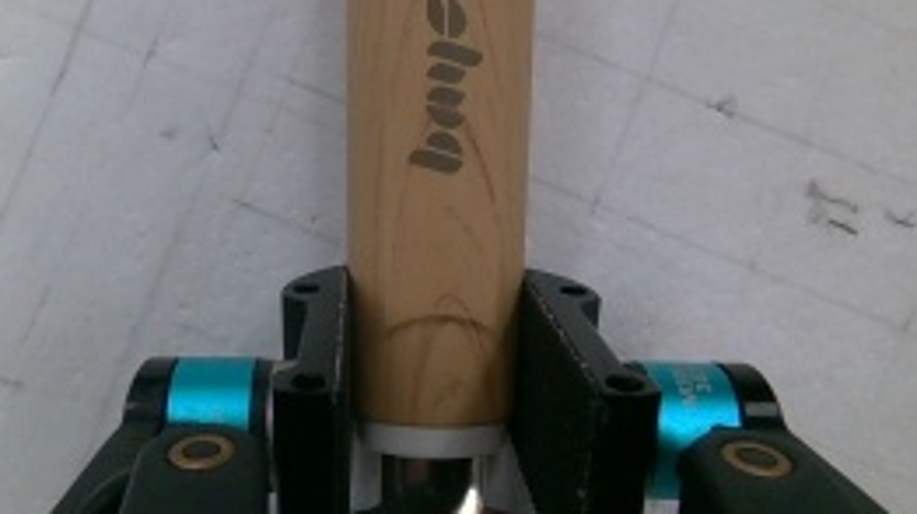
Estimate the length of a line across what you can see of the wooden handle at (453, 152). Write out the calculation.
Actual size ≈ 1.9 cm
Edge pixels: (350, 151), (525, 154)
Apparent size = sqrt((525 - 350)^2 + (154 - 151)^2) = 175 px
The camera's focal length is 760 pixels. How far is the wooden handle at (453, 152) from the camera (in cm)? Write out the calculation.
Depth = focal length * actual size / apparent size = 760 * 1.9 / 175 = 8.3 cm
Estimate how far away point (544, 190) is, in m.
0.110
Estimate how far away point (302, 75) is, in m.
0.112
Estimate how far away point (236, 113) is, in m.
0.112
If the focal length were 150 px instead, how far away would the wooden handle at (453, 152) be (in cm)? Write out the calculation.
Depth = focal length * actual size / apparent size = 150 * 1.9 / 175 = 1.6 cm
